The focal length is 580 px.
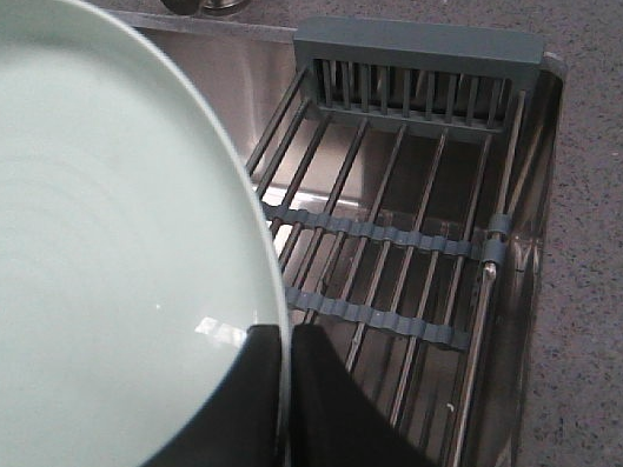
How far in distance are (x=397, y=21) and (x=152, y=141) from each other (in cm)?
37.8

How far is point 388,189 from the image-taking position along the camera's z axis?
1.546ft

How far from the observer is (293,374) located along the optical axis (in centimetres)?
10.1

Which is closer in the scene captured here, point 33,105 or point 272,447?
point 272,447

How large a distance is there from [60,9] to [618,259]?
0.298 metres

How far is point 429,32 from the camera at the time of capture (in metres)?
0.468

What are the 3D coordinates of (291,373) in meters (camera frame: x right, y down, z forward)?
(-0.004, 0.025, 0.104)

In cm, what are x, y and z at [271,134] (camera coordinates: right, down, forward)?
(-3.2, -7.8, 45.7)

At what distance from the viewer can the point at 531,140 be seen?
416mm

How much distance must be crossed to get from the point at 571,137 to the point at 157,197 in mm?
317

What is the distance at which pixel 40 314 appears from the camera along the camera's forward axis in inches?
6.21

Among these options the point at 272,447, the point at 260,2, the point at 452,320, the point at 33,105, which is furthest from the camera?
the point at 260,2

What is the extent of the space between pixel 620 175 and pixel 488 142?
135 millimetres

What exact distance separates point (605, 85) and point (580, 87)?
17 mm

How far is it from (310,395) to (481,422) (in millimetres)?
235

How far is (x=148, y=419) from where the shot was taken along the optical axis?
0.470 feet

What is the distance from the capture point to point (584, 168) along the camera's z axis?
36.6 centimetres

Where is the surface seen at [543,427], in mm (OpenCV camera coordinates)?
(105, 88, 272)

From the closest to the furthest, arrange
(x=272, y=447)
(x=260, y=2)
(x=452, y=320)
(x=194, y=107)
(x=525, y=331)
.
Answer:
(x=272, y=447), (x=194, y=107), (x=525, y=331), (x=452, y=320), (x=260, y=2)

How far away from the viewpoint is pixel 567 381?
28.4 centimetres

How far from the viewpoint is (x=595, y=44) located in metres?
0.442

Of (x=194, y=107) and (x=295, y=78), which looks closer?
(x=194, y=107)

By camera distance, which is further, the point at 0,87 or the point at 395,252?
the point at 395,252
